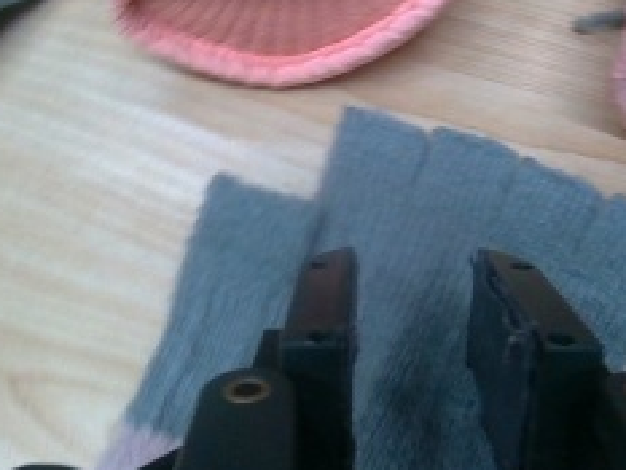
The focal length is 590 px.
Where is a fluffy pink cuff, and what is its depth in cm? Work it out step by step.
Pixel: (272, 20)
Edges: (119, 20), (428, 20)
Size in the image = 428 - 119 = 309 px
True size ≈ 8.6 cm
Distance = focal length * true size / size in the image = 590 * 8.6 / 309 = 16.4 cm
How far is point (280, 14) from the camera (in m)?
0.157
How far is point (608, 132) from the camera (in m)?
0.165
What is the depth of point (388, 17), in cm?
15.6
